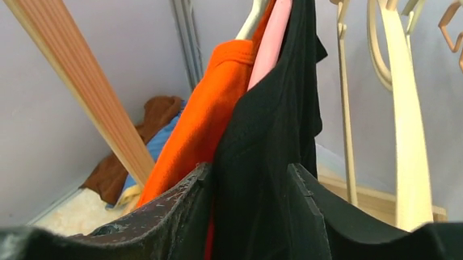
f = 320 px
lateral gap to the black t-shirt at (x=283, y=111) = 1.6 centimetres to the right
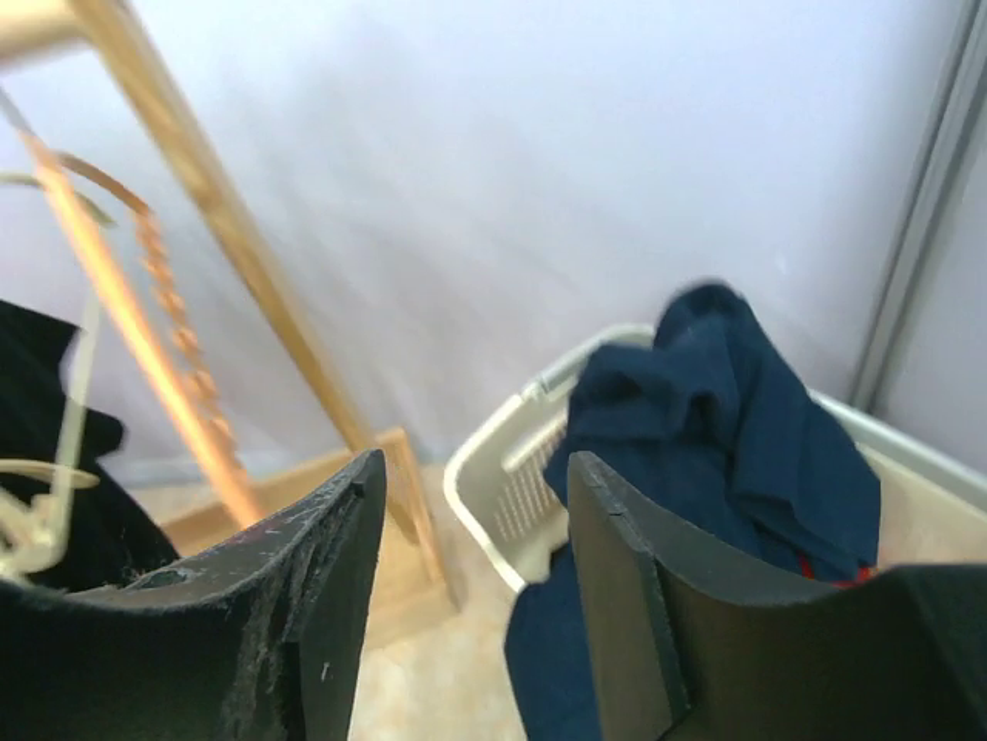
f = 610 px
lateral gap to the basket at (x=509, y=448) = 2.0 centimetres to the right
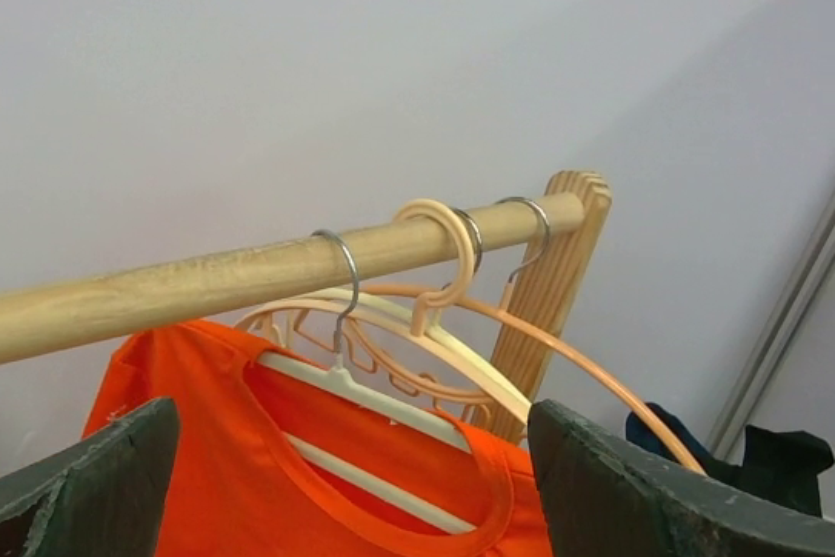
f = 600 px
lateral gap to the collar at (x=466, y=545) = 6.1 centimetres to the right
